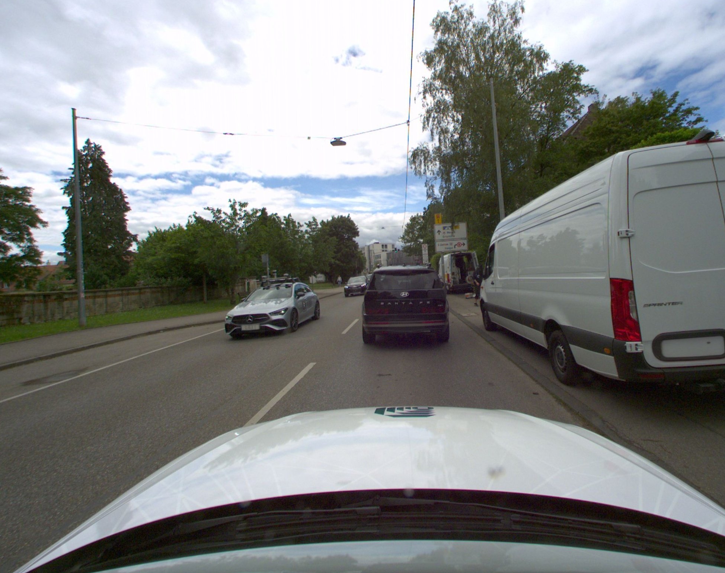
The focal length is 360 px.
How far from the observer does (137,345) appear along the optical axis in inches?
435

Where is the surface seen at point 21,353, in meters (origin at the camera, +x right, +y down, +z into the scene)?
(-8.57, 1.66, 10.21)

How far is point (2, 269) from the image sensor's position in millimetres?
43503

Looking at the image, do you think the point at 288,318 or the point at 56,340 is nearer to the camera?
the point at 288,318

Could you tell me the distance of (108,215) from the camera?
47.4 m

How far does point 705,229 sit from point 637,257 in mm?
649

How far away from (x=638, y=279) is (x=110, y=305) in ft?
78.5

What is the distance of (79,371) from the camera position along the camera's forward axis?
8.05 meters

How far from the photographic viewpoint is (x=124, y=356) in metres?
9.34

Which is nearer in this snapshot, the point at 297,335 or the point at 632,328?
the point at 632,328

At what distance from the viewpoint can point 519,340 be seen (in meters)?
7.28

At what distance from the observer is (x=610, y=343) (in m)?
3.26

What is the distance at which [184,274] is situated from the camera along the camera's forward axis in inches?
1048

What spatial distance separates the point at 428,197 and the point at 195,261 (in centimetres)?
1560

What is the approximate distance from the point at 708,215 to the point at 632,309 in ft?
3.65

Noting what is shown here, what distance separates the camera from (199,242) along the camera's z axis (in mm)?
22548

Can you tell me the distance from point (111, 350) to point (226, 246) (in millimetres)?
12603

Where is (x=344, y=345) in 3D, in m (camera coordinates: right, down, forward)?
(-0.35, 1.24, 7.84)

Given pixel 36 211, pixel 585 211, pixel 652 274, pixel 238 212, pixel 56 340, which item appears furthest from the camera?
pixel 36 211

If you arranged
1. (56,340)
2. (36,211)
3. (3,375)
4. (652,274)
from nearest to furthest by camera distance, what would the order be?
(652,274), (3,375), (56,340), (36,211)

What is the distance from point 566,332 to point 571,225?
1.28 m

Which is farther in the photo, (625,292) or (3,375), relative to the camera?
(3,375)

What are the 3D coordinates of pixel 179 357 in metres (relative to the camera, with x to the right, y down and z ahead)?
(-3.88, 1.49, 8.30)
